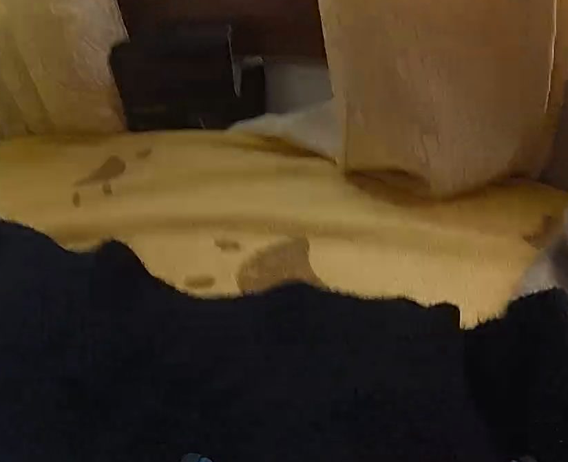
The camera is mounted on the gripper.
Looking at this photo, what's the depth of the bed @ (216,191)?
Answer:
The z-distance from the camera to the bed @ (216,191) is 24.4 cm.
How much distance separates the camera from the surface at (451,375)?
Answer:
The z-distance from the camera to the surface at (451,375) is 11.4 cm.
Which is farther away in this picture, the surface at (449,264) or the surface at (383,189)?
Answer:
For the surface at (449,264) versus the surface at (383,189), the deeper object is the surface at (383,189).
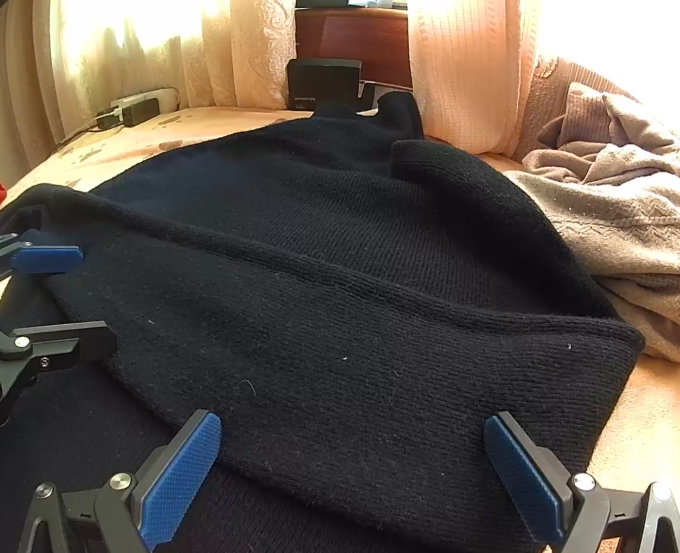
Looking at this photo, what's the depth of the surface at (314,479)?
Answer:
The z-distance from the camera to the surface at (314,479) is 8.3 cm.
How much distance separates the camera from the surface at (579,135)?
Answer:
The z-distance from the camera to the surface at (579,135) is 23.7 cm.
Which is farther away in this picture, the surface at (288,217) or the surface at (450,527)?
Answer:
For the surface at (288,217) versus the surface at (450,527), the deeper object is the surface at (288,217).
